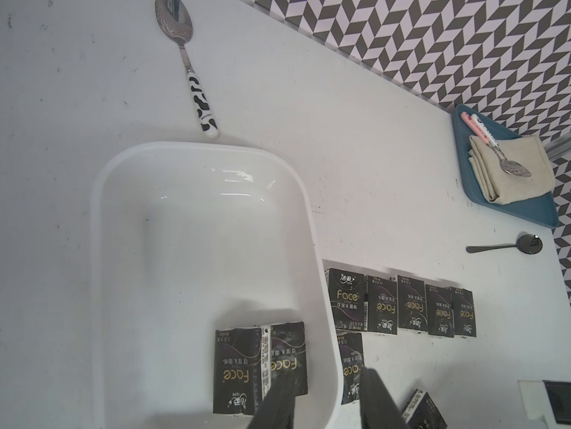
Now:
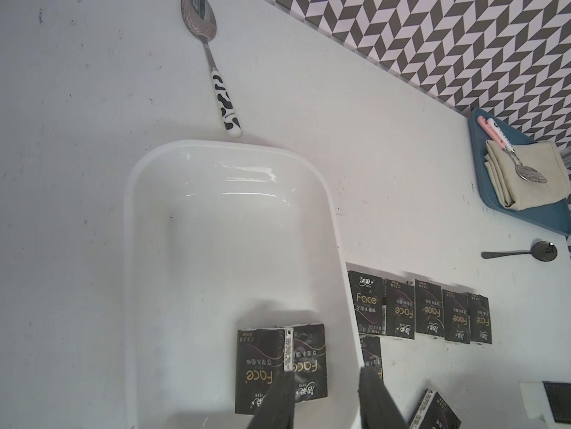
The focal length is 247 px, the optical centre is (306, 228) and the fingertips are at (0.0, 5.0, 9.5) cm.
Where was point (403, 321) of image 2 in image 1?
[385, 317]
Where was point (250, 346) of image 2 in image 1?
[227, 346]
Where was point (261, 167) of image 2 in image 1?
[237, 167]
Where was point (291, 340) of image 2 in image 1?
[269, 338]
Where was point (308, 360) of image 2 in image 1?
[287, 358]
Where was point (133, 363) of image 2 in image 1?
[100, 365]
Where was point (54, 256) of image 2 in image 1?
[24, 262]
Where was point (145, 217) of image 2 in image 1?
[116, 220]
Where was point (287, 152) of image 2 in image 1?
[263, 152]
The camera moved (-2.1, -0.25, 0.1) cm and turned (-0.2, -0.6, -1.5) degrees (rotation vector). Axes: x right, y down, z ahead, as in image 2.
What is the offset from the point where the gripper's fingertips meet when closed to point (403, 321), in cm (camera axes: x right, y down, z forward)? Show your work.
Same point in image 1: (385, 317)
Lens distortion: small
Without the rotation = (385, 317) rotated by (0.2, 0.6, 1.5) degrees = (385, 318)
Disparity in x = 385 - 403 = -18 px
Pixels from centre = 385 - 306 = 79 px
Depth = (focal length * move right - pixels from centre * move ahead) / disparity = (247 * (-2.1) - 79 * 0.1) / (-18) = (-518.7 - 7.9) / (-18) = -526.6 / (-18) = 29.3 cm
Right of the camera ~ 11.4 cm
Down from the camera ~ 10.4 cm
Offset = (right, down, depth) - fingertips = (11.4, 10.4, 29.3) - (0.0, 5.0, 9.5) = (11.4, 5.4, 19.8) cm
Is that point where the fingertips would close? no
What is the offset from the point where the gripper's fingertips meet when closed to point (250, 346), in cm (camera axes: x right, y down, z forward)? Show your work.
Same point in image 1: (227, 346)
Lens distortion: small
Without the rotation = (227, 346) rotated by (0.2, 0.6, 1.5) degrees = (227, 342)
Disparity in x = 227 - 250 = -23 px
Pixels from centre = 227 - 306 = -79 px
Depth = (focal length * move right - pixels from centre * move ahead) / disparity = (247 * (-2.1) - (-79) * 0.1) / (-23) = (-518.7 - (-7.9)) / (-23) = -510.8 / (-23) = 22.2 cm
Right of the camera ~ -5.1 cm
Down from the camera ~ 9.9 cm
Offset = (right, down, depth) - fingertips = (-5.1, 9.9, 22.2) - (0.0, 5.0, 9.5) = (-5.1, 4.9, 12.7) cm
Is that point where the fingertips would close? no
